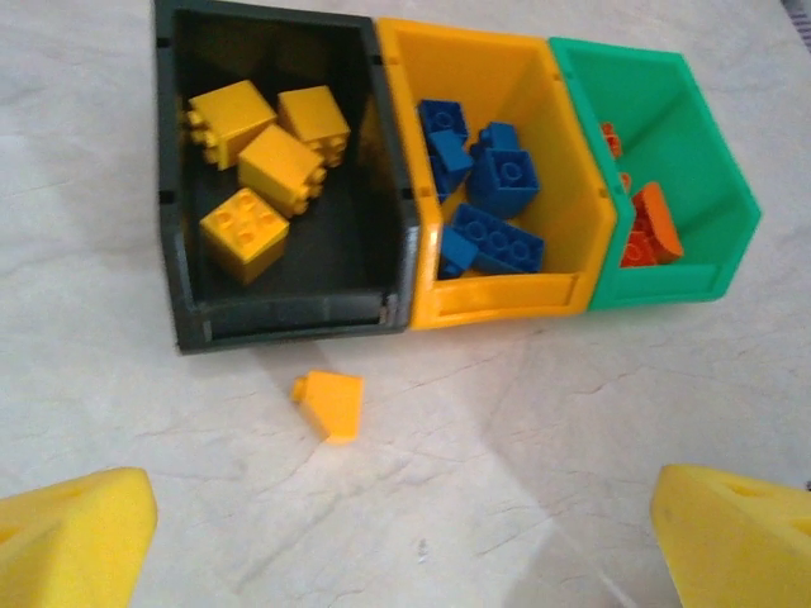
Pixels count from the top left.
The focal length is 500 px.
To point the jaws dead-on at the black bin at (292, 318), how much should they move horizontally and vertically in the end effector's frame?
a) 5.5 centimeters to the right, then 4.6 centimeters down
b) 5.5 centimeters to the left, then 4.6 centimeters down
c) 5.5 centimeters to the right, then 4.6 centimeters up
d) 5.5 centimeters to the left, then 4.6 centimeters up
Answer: b) 5.5 centimeters to the left, then 4.6 centimeters down
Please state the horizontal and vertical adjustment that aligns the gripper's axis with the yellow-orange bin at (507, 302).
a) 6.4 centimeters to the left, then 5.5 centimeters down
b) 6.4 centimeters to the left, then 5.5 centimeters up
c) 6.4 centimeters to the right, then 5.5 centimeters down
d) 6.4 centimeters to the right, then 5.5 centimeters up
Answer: c) 6.4 centimeters to the right, then 5.5 centimeters down
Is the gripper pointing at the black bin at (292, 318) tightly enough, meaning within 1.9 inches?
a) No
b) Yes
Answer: a) No
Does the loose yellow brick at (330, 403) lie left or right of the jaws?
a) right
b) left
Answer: b) left
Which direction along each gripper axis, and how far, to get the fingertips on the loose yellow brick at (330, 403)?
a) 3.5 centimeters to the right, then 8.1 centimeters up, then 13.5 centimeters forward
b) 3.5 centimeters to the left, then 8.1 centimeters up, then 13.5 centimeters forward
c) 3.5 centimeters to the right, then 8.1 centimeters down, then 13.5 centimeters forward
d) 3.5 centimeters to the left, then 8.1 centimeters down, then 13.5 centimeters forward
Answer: d) 3.5 centimeters to the left, then 8.1 centimeters down, then 13.5 centimeters forward
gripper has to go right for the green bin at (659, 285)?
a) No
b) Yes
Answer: b) Yes
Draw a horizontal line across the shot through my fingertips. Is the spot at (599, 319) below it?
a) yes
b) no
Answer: b) no
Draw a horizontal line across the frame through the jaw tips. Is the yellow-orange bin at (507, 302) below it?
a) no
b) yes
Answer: a) no
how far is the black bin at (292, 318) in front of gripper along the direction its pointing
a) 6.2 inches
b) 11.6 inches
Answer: a) 6.2 inches
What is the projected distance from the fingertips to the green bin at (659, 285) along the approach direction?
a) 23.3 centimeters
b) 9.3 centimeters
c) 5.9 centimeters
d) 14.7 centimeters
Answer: a) 23.3 centimeters
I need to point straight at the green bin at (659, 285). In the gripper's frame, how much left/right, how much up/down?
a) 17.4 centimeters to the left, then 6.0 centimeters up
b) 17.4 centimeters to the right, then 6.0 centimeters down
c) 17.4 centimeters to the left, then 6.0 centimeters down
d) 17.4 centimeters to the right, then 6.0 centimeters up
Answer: b) 17.4 centimeters to the right, then 6.0 centimeters down
